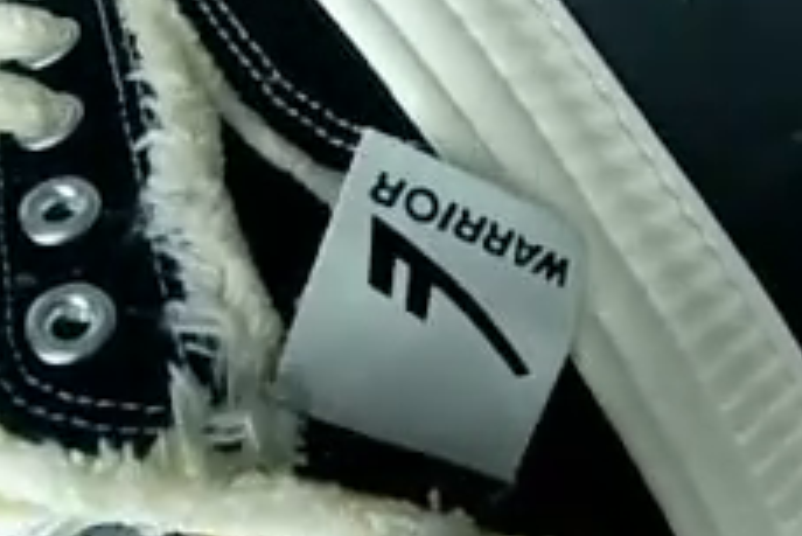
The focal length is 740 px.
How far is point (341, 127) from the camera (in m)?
0.102
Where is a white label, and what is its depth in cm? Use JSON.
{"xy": [439, 303], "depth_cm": 9.7}
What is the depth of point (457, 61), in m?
0.101
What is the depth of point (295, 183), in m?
0.103
